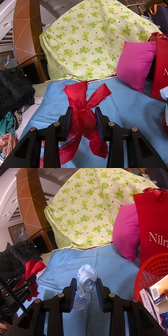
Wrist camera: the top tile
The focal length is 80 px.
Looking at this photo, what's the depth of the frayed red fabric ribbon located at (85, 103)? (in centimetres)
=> 11.2 cm
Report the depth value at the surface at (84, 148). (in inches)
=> 8.0 in
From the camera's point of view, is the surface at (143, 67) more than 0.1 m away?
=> yes
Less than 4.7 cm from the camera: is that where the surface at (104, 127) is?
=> no
